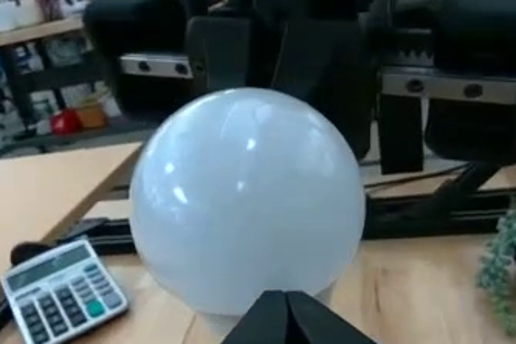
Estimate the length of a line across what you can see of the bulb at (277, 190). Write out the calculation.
Real size ≈ 6.0 cm
Endpoints: (131, 230), (359, 168)
Size in the image = √((359 - 131)² + (230 - 168)²) = 236 px
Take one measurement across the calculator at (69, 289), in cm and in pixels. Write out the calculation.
Real size ≈ 11.9 cm
Endpoints: (14, 317), (107, 271)
Size in the image = √((107 - 14)² + (317 - 271)²) = 104 px
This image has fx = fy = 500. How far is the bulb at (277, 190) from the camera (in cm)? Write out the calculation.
Distance from the camera = focal length × real size / size in the image = 500 × 6.0 / 236 = 12.7 cm
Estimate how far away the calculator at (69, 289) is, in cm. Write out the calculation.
Distance from the camera = focal length × real size / size in the image = 500 × 11.9 / 104 = 57.2 cm
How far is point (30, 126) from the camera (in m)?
3.30
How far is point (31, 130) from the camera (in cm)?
324.2
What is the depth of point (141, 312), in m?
0.58
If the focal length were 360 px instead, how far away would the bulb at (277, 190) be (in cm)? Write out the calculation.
Distance from the camera = focal length × real size / size in the image = 360 × 6.0 / 236 = 9.2 cm
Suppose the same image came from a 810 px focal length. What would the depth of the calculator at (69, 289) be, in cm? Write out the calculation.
Distance from the camera = focal length × real size / size in the image = 810 × 11.9 / 104 = 92.7 cm
